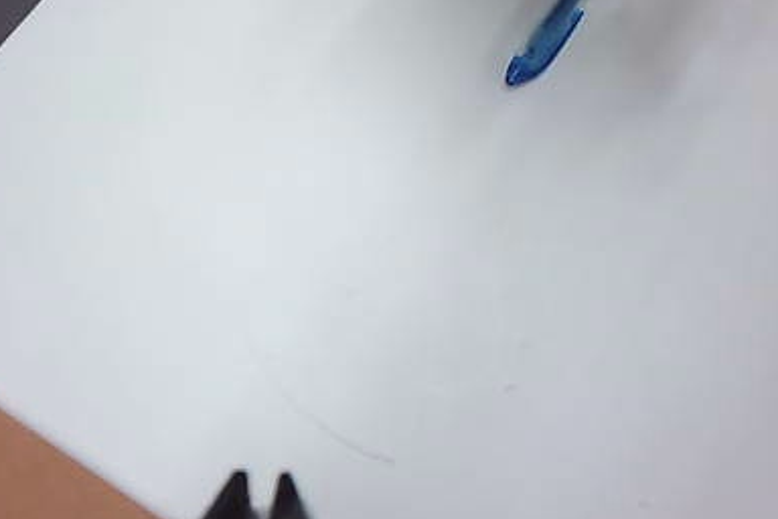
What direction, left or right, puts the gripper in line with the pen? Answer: Right
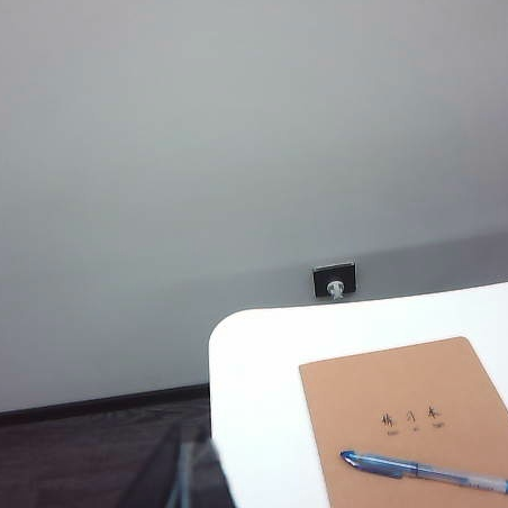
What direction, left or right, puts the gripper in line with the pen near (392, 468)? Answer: Right
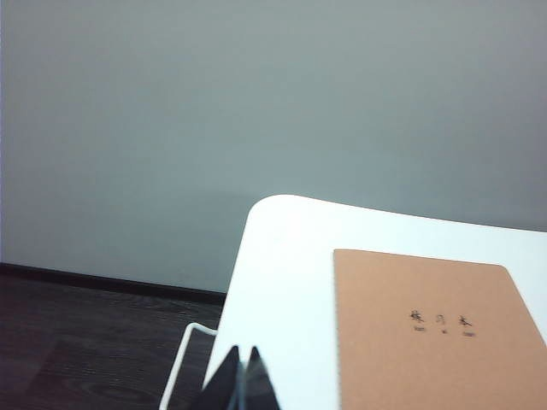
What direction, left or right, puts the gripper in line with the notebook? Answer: Right
